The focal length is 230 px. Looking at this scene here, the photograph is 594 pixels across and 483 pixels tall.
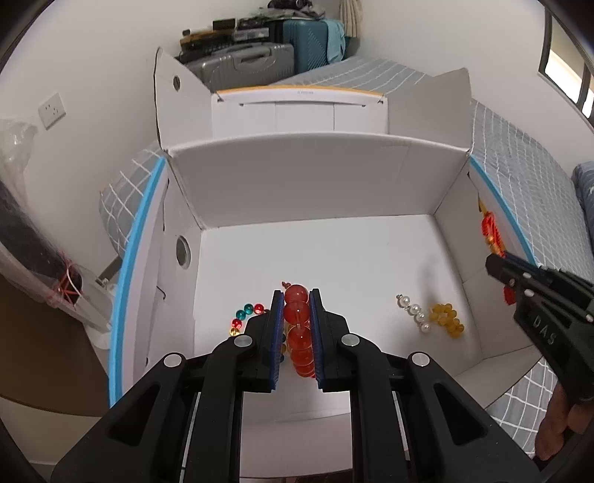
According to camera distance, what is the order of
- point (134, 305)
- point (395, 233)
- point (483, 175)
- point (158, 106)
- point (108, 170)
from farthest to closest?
point (108, 170)
point (395, 233)
point (483, 175)
point (158, 106)
point (134, 305)

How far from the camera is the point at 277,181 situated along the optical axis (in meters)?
0.223

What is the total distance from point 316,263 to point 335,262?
2.2 centimetres

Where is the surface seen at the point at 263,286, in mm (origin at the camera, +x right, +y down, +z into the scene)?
(-33, 44, 234)

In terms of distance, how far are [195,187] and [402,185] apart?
0.757 ft

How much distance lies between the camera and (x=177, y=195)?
201 mm

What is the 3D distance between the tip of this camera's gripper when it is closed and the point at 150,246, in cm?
11.2

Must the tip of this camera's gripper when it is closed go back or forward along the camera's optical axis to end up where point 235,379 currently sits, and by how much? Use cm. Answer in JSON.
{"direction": "back", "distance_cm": 7.3}

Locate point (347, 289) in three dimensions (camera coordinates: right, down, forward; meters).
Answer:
(0.055, 0.048, 0.234)

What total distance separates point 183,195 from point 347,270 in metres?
0.194

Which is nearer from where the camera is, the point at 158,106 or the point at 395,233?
the point at 158,106

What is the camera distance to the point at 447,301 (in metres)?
0.224

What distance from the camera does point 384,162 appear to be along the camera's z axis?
0.698ft

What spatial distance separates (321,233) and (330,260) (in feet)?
0.123

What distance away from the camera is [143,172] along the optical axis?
0.329 metres

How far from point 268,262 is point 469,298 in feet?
0.840

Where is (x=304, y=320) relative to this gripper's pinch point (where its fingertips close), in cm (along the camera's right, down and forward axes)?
(0.5, 0.4, -1.7)

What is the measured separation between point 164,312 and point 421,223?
322mm

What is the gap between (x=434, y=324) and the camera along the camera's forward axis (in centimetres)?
21.0

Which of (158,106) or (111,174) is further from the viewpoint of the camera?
(111,174)

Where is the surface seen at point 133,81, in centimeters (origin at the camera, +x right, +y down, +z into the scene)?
(-55.3, -55.5, 47.5)

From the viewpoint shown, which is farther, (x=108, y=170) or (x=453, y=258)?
(x=108, y=170)

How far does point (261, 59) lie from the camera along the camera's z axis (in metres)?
0.600

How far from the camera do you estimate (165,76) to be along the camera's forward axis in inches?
6.25

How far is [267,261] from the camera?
249mm

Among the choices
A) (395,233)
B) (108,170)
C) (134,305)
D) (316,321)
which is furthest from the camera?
(108,170)

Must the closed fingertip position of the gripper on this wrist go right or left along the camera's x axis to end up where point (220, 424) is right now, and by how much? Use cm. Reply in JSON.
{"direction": "left", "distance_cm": 1.8}
